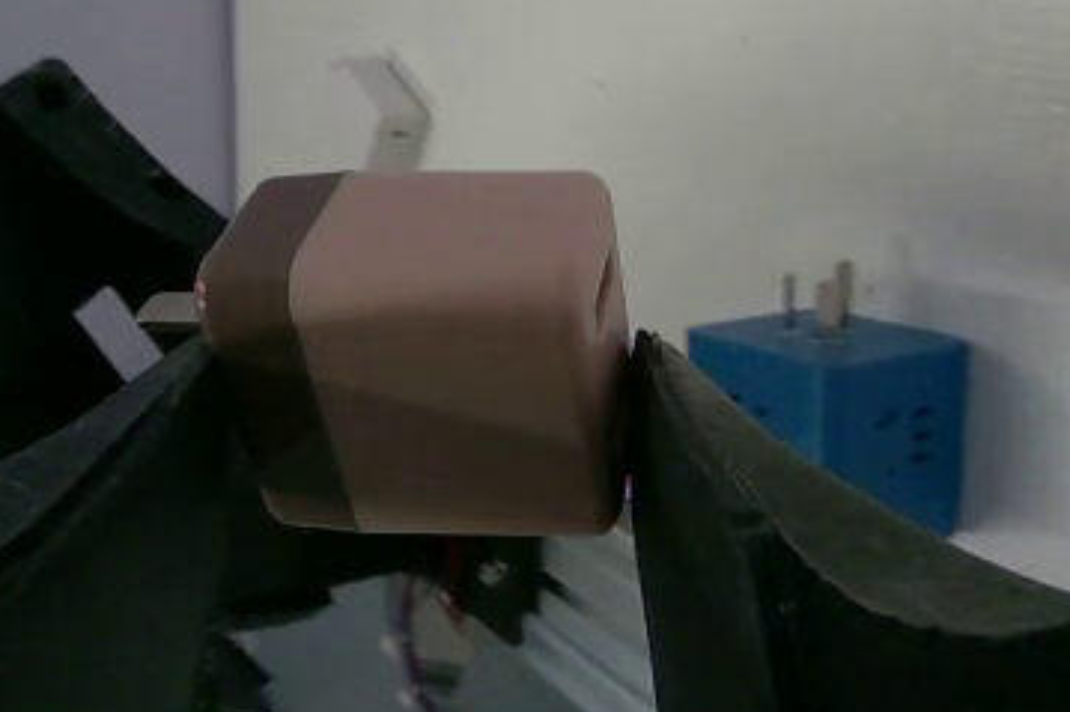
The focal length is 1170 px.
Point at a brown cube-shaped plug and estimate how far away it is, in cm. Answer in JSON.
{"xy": [436, 347], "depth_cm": 12.5}
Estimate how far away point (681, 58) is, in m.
0.43
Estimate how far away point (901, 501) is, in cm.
32.1
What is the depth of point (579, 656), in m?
0.51
